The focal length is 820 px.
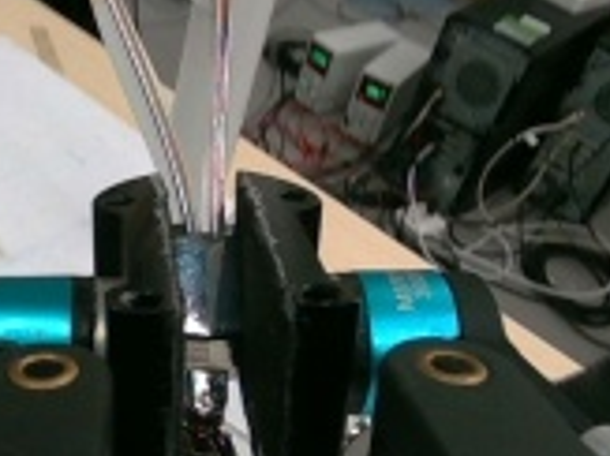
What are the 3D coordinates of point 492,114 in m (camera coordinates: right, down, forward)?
(0.314, -0.196, 1.539)

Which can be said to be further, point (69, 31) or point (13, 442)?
point (69, 31)

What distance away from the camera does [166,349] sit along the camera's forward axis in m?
0.088

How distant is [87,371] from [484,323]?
0.150ft

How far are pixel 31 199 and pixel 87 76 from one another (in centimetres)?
16.6

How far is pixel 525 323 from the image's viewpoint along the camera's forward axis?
1484mm

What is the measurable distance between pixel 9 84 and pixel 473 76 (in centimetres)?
116.7

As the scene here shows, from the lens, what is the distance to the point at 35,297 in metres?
0.091

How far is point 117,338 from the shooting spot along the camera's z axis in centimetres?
8.6

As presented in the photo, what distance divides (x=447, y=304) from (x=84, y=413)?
0.152 feet

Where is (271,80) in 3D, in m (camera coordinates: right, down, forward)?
(-0.085, -0.331, 1.889)

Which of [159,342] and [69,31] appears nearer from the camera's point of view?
[159,342]

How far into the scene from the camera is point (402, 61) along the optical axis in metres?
1.784

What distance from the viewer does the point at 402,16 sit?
232.5cm

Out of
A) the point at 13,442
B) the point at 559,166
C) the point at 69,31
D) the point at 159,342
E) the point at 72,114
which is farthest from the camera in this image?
the point at 559,166

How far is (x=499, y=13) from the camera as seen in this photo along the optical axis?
5.106ft

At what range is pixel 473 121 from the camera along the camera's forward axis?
1.567 m

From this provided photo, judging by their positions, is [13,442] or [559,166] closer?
[13,442]

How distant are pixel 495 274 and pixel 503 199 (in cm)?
19.5

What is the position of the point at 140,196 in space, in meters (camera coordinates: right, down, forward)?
(-0.025, -0.005, 0.122)

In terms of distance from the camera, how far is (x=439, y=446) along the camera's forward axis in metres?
0.068

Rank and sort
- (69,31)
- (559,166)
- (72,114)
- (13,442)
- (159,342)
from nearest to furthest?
(13,442), (159,342), (72,114), (69,31), (559,166)

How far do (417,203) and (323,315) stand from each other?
1.565 meters
